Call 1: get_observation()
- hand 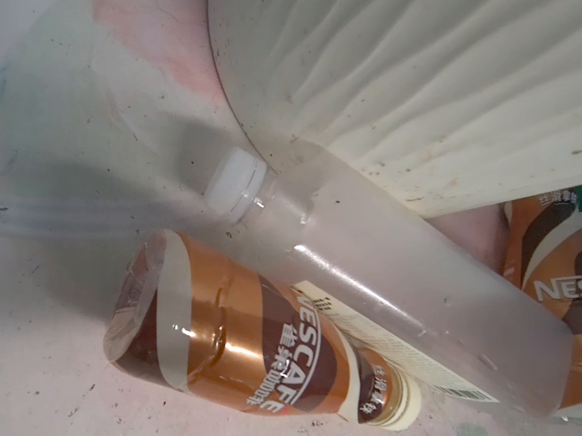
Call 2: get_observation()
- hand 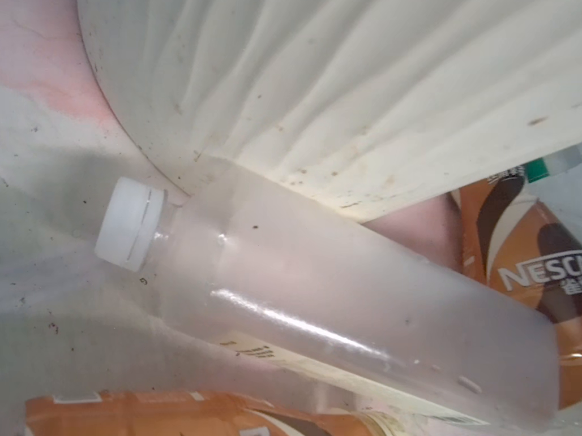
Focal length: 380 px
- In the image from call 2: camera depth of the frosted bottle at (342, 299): 14.4 cm
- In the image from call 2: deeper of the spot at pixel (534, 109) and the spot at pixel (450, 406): The spot at pixel (450, 406)
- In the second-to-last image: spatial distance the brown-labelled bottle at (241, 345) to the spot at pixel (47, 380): 9.9 cm
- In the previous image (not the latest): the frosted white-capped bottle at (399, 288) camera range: 18.8 cm
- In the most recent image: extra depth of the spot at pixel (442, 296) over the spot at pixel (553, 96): 6.8 cm
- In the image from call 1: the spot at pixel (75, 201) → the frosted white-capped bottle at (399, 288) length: 16.1 cm
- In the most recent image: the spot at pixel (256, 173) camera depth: 14.8 cm
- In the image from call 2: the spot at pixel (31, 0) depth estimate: 17.4 cm
